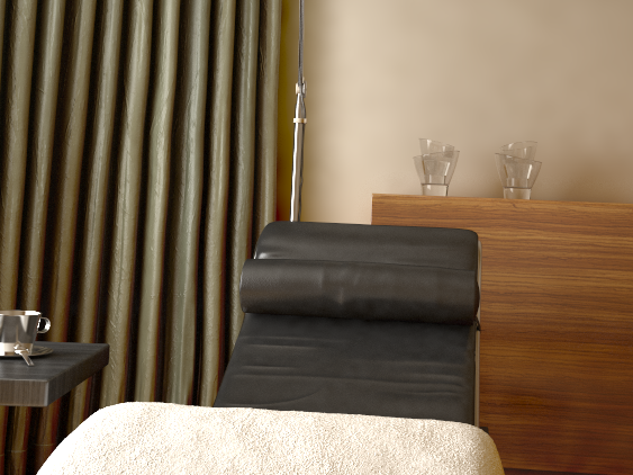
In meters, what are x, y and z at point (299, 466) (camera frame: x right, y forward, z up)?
(-0.02, 1.33, -0.29)

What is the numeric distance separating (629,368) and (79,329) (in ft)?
5.47

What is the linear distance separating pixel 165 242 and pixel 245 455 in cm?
194

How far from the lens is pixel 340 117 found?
3.56 metres

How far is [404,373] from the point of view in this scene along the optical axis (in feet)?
7.41

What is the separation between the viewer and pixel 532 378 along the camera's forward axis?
304cm

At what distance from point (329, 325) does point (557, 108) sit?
147 centimetres

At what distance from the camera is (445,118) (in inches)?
138

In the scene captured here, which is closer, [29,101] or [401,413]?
[401,413]

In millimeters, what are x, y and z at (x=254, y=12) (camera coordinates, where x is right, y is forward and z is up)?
(-209, 3310, 756)

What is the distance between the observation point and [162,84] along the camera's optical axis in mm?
3155

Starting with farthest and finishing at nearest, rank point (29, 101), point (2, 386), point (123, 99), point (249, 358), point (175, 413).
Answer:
point (123, 99) > point (29, 101) > point (249, 358) > point (2, 386) > point (175, 413)

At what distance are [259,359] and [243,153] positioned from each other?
113 cm

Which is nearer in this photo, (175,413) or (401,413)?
(175,413)

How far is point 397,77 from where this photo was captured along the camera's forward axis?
353 centimetres

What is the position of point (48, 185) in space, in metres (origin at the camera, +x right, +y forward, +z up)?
(-0.78, 2.95, 0.16)

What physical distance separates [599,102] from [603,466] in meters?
1.23

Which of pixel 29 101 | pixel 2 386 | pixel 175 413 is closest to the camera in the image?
pixel 175 413

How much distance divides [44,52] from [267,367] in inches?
49.2

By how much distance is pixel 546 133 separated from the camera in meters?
3.45

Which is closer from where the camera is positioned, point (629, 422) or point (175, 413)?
point (175, 413)

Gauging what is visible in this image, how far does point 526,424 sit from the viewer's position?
304 cm

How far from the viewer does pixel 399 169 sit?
3534 millimetres
